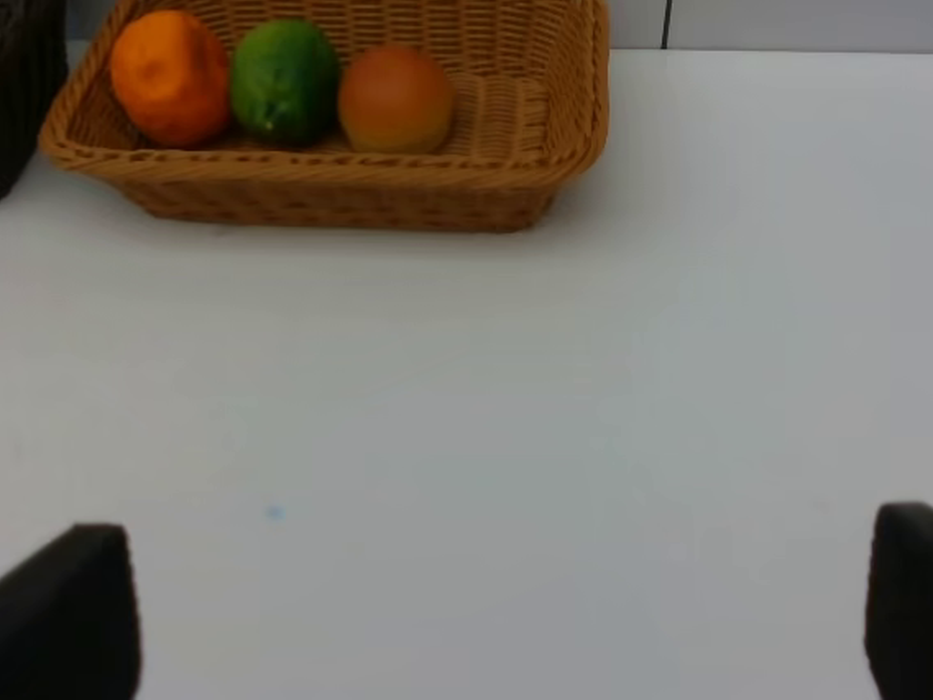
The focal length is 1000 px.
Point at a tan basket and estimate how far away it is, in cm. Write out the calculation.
Position in the image: (353, 189)
Edge pixels: (58, 95), (609, 104)
Apparent size = sqrt((609 - 58)**2 + (104 - 95)**2) = 551 px
Actual size ~ 29.1 cm
Distance = focal length * actual size / apparent size = 1000 * 29.1 / 551 = 52.8 cm
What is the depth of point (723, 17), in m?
0.636
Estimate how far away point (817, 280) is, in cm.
51.8
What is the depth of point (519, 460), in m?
0.451
